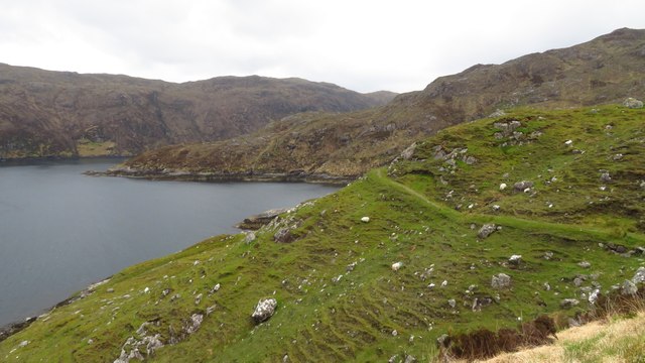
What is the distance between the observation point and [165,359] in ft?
113

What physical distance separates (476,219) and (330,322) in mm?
15771

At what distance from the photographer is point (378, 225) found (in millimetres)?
42125

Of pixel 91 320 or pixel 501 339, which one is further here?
pixel 91 320

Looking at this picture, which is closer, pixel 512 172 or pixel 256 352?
pixel 256 352

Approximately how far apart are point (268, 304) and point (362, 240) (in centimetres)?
1119

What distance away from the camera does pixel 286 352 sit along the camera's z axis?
29.1 metres

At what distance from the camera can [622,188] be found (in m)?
34.4

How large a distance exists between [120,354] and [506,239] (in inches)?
1393

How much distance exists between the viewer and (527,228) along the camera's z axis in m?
31.8

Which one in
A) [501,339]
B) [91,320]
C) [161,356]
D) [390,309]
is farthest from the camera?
[91,320]

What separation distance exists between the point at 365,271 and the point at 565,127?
33.7m

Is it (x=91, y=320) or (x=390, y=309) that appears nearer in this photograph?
(x=390, y=309)

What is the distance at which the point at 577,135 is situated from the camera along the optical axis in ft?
155

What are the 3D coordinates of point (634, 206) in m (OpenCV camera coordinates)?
(24.15, 1.91, 31.61)

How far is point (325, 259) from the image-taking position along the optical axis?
39.3 meters

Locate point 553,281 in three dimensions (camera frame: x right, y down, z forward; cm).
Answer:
(1485, 644, 2622)

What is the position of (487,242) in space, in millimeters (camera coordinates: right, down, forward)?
(12978, 4802, 32156)

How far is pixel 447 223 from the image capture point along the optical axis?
37625mm

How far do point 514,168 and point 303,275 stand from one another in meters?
26.5

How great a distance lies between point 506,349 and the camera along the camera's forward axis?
62.5 feet

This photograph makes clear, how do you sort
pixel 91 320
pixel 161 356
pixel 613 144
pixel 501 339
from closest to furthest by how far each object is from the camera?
pixel 501 339 → pixel 161 356 → pixel 613 144 → pixel 91 320

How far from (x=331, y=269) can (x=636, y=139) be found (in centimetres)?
3274
